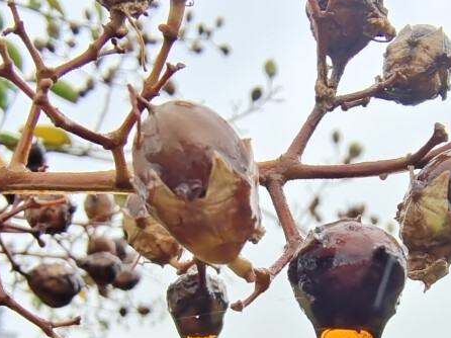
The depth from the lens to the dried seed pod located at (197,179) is 7 centimetres.
